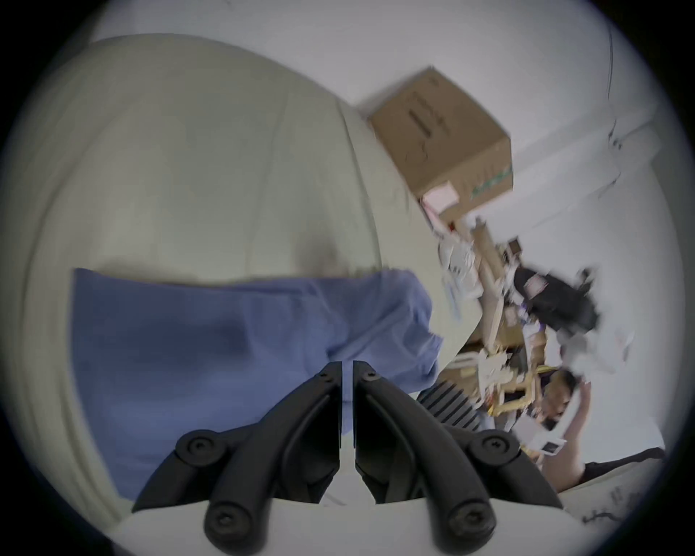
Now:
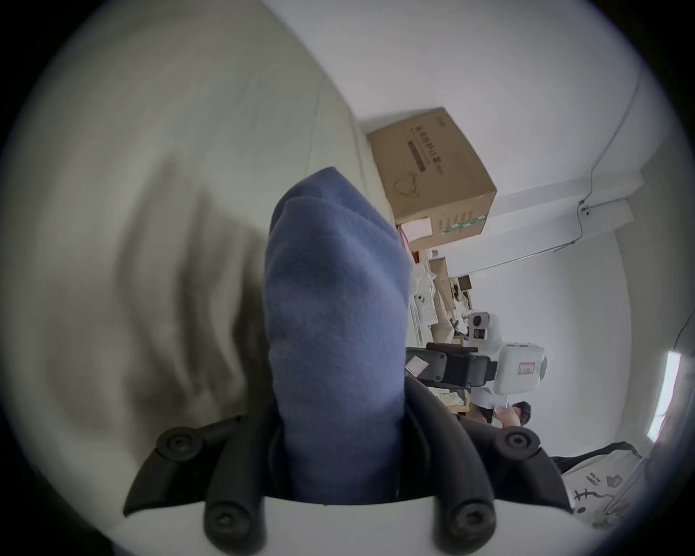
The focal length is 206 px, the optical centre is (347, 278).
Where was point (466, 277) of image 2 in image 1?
[515, 239]
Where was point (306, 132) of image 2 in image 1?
[267, 144]
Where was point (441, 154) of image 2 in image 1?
[443, 115]
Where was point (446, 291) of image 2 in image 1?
[494, 258]
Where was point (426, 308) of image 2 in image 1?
[464, 279]
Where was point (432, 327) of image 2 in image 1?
[480, 299]
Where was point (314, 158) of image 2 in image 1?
[278, 164]
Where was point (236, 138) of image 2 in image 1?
[191, 181]
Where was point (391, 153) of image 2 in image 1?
[395, 128]
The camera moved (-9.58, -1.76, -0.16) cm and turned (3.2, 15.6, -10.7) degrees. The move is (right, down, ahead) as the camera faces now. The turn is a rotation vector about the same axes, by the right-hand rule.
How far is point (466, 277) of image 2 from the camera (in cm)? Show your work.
Match in image 1: (515, 239)
Lens distortion: too large to triangulate
Depth ≈ 290.6 cm
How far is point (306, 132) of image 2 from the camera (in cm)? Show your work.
Match in image 1: (267, 144)
Lens distortion: too large to triangulate
Depth ≈ 24.1 cm
